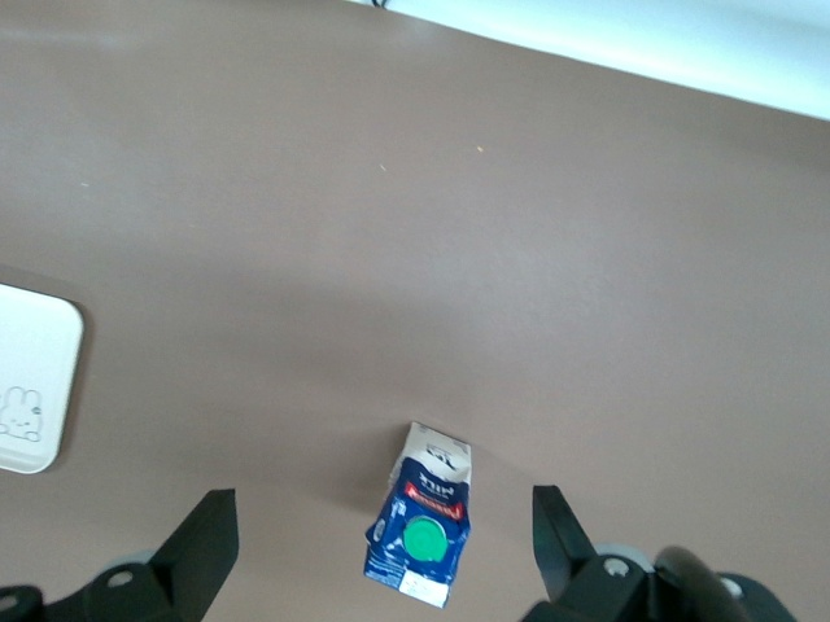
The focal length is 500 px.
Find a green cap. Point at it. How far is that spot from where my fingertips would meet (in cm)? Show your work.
Where the fingertips would meet: at (385, 495), depth: about 16.4 cm
Green cap: at (424, 538), depth: about 40.7 cm
Ahead = object depth - fingertip depth = 40.7 - 16.4 = 24.3 cm
Right of the fingertips: about 1.6 cm
Down from the fingertips: about 12.4 cm
Straight-line distance = sqrt(ahead^2 + right^2 + down^2) = sqrt(24.3^2 + 1.6^2 + 12.4^2) = 27.3 cm
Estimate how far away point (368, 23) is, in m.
0.580
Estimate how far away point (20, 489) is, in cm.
62.4
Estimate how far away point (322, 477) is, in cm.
61.3
